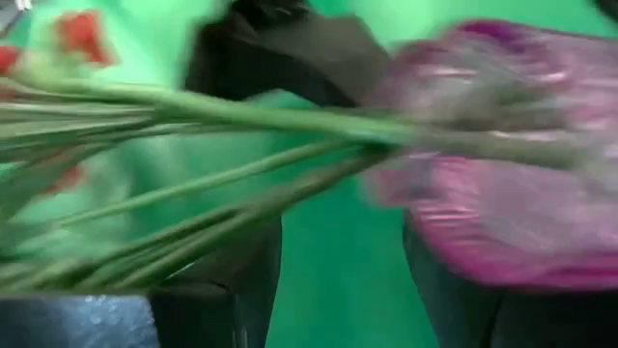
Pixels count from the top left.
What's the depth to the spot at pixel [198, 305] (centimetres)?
4.6 centimetres

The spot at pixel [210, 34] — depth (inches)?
5.2 inches

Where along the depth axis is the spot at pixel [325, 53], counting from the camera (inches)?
4.3 inches

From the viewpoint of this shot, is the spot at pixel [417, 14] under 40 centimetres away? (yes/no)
yes

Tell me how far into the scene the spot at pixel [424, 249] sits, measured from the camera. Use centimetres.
8.8 centimetres

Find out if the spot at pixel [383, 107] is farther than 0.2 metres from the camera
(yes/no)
no

